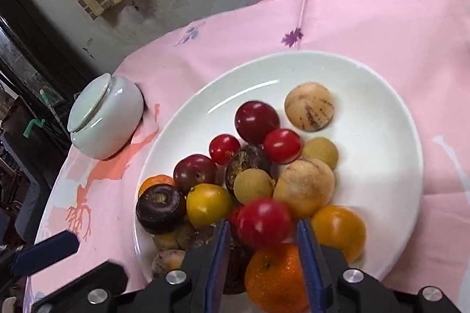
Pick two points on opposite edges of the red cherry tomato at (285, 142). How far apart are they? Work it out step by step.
Real size: about 2.9 cm
Endpoints: (268, 156), (297, 134)
Size in the image = sqrt((297 - 268)^2 + (156 - 134)^2) = 36 px
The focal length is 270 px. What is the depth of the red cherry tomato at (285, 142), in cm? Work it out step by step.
Distance = focal length * real size / size in the image = 270 * 2.9 / 36 = 21.8 cm
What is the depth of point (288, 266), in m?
0.143
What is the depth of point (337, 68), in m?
0.226
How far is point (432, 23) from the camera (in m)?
0.220
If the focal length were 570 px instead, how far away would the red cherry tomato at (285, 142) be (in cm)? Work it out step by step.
Distance = focal length * real size / size in the image = 570 * 2.9 / 36 = 45.9 cm
